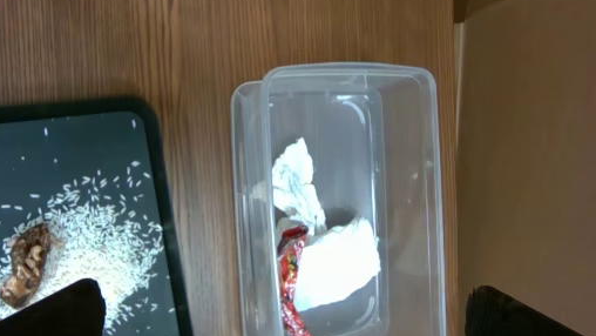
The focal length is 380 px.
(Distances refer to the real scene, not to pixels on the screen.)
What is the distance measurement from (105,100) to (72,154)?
0.058 m

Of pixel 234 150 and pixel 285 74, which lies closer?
pixel 285 74

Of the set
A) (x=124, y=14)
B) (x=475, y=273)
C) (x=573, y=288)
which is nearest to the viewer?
(x=124, y=14)

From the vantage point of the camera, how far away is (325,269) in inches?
16.43

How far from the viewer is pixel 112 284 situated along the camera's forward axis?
1.173ft

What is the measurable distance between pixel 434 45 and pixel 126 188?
17.09 inches

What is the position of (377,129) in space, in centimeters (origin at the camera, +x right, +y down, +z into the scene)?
(9.8, -4.7, 47.6)

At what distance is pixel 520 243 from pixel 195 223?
391 mm

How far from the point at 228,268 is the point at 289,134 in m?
0.161

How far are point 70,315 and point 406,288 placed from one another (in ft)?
1.416

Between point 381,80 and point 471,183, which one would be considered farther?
point 471,183

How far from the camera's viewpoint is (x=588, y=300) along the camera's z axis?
1.316ft

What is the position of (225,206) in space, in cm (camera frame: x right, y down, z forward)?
(-7.7, 4.1, 40.7)

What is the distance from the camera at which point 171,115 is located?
1.246 feet

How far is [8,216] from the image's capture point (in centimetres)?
32.0

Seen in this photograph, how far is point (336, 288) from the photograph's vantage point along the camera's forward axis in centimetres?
43.2

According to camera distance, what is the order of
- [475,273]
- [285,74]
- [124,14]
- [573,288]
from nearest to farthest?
1. [285,74]
2. [124,14]
3. [573,288]
4. [475,273]

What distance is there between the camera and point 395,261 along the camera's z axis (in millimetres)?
474

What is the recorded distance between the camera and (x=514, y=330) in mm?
78

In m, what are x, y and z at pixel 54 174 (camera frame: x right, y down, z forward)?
(-0.219, 0.006, 0.334)

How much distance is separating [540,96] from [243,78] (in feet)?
1.163

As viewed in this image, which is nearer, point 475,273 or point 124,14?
point 124,14

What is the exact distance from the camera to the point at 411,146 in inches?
16.73
